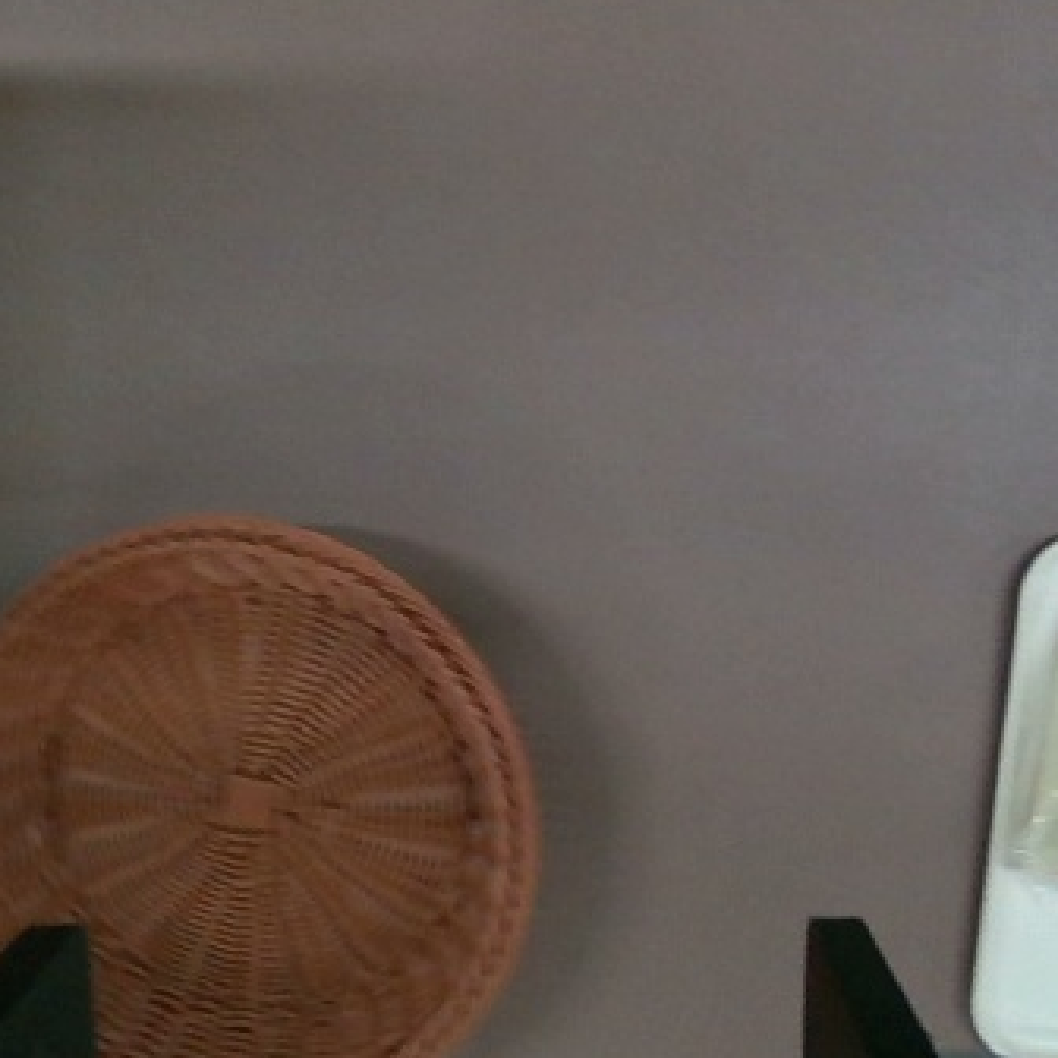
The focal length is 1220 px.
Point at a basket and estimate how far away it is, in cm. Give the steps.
Location: (231, 754)
Endpoints: (25, 594), (461, 1040)
Size in the image = √((461 - 25)² + (1040 - 594)²) = 624 px
Actual size ≈ 29.2 cm
Depth = focal length · actual size / size in the image = 1220 · 29.2 / 624 = 57.1 cm
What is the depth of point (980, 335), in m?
0.581
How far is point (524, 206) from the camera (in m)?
0.593
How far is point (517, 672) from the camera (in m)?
0.611
